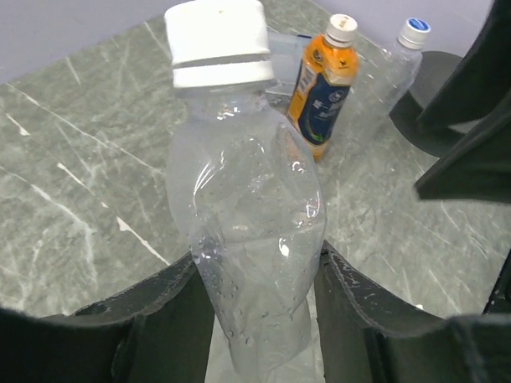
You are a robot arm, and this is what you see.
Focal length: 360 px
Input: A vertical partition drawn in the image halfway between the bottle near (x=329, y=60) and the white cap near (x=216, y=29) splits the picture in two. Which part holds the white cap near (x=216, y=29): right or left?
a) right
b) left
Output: b)
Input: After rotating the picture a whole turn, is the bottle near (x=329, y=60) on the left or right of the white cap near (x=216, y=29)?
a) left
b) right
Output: b)
